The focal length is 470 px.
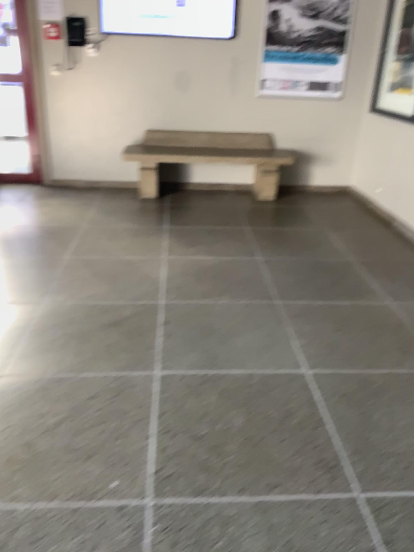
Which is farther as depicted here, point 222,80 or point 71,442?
point 222,80

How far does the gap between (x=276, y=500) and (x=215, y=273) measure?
1.77 meters

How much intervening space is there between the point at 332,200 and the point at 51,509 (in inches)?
166

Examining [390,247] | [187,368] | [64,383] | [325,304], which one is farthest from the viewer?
[390,247]

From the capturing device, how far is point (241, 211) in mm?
4484

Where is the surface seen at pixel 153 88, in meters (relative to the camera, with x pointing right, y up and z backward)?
(-0.55, 1.88, -4.73)

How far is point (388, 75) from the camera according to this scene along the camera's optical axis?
432 cm

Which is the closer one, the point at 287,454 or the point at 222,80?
the point at 287,454

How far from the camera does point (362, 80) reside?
15.6ft

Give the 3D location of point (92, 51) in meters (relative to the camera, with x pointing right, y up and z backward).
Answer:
(-1.12, 2.16, -4.54)

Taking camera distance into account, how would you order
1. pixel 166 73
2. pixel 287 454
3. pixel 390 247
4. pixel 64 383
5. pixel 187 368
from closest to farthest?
pixel 287 454 → pixel 64 383 → pixel 187 368 → pixel 390 247 → pixel 166 73

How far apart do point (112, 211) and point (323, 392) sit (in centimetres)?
287

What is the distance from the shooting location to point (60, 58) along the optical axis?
461cm

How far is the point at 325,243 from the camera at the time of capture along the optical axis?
378 cm

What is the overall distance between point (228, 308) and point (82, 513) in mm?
1449

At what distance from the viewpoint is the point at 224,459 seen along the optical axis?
168 cm

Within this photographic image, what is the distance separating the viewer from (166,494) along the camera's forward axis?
154 cm

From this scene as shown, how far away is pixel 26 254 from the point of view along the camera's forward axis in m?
3.31

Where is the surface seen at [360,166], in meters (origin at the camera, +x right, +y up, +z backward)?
(1.57, 1.12, -4.83)

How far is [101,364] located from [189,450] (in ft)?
2.19

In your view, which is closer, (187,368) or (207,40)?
(187,368)

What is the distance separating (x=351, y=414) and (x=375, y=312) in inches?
38.2

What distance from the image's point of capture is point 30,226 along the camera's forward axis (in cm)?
385
